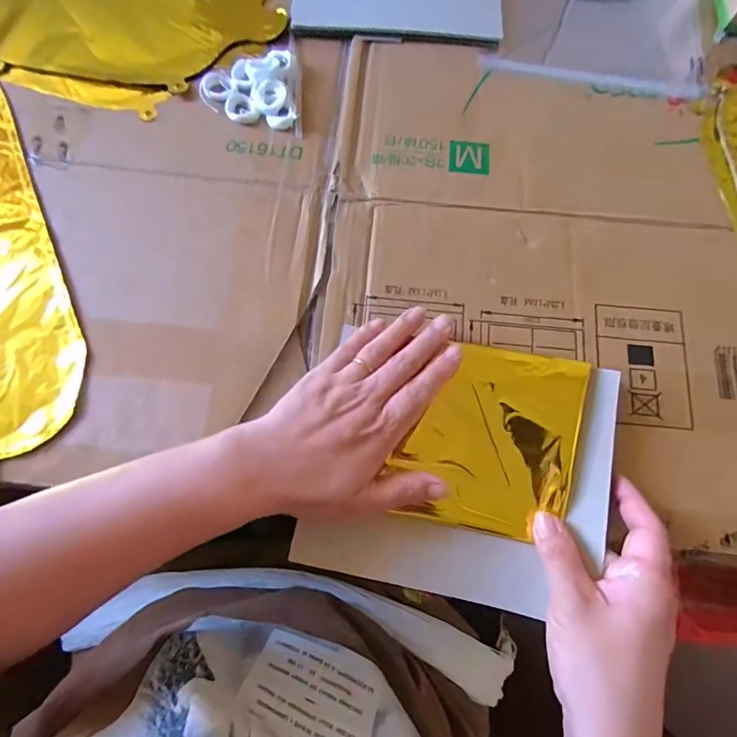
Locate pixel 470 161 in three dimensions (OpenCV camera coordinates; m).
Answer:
(0.086, -0.174, 0.381)

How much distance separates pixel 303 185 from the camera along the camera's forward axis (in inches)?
14.62

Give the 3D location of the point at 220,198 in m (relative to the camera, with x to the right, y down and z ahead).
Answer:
(-0.121, -0.139, 0.370)

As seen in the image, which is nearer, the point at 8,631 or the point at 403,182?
the point at 8,631

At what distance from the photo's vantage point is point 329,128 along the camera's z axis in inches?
15.40

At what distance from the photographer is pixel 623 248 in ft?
1.169

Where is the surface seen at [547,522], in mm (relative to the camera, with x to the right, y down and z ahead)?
(112, 96, 284)

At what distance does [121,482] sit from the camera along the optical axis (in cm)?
24.6

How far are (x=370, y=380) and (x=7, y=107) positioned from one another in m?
0.422

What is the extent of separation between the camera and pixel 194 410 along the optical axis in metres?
0.315

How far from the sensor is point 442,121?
1.294ft

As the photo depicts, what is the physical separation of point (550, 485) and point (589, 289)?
154mm

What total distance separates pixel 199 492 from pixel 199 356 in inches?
4.54

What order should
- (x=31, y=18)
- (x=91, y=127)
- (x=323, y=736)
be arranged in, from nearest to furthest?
1. (x=323, y=736)
2. (x=91, y=127)
3. (x=31, y=18)

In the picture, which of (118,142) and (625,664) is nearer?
(625,664)

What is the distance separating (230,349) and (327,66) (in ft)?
0.941

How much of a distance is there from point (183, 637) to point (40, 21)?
0.557m

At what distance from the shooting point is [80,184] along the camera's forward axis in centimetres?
36.9

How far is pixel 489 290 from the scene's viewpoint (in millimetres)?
346

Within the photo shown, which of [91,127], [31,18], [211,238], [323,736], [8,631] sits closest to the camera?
[8,631]

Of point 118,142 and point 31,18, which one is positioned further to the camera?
point 31,18

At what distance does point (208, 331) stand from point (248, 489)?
0.453 feet

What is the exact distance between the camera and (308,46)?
1.403 feet
